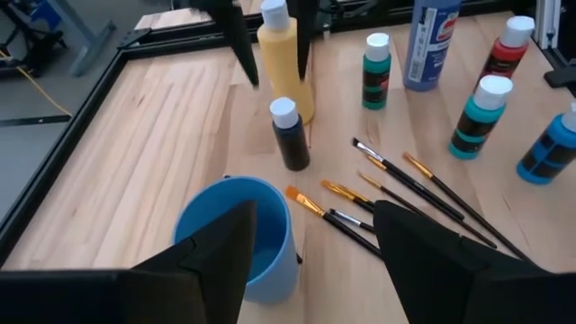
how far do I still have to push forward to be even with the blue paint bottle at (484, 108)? approximately 186 mm
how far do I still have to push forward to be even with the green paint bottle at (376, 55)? approximately 269 mm
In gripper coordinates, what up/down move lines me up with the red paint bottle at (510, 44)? 71 mm up
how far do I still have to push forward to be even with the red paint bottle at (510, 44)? approximately 253 mm
